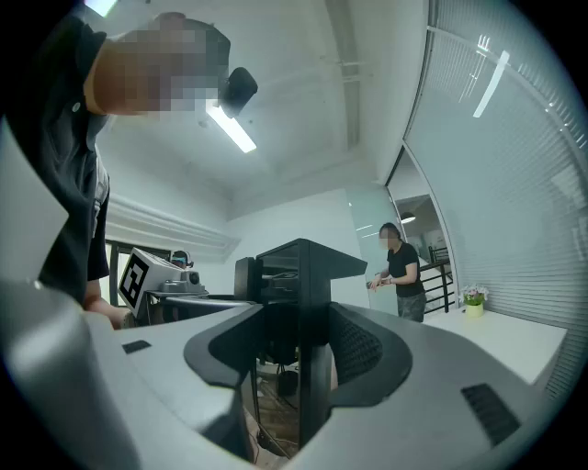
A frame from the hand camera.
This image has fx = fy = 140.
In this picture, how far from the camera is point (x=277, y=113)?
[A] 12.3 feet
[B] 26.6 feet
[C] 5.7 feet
C
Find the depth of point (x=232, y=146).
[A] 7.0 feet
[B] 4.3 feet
A
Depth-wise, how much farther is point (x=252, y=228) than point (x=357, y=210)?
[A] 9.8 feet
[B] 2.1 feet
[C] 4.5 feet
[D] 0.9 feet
B
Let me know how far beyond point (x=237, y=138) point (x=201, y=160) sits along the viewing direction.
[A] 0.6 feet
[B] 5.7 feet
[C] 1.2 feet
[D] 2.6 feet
D
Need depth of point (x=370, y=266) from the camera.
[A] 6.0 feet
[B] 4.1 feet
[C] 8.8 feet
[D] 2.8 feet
A
